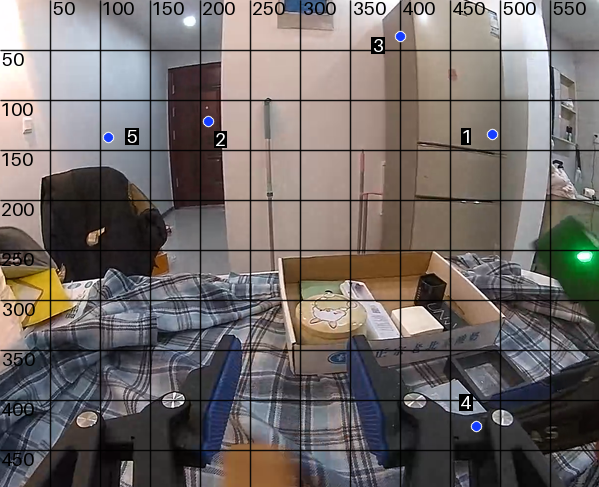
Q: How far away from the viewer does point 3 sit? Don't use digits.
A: One hundred twenty-one centimetres.
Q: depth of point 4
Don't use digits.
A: Six centimetres.
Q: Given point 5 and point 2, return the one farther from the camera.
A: Point 2.
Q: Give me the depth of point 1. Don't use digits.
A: One hundred twenty-one centimetres.
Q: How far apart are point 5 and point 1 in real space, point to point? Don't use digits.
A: Two hundred ninety-seven centimetres.
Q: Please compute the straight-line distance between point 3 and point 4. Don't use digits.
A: One hundred sixty-seven centimetres.
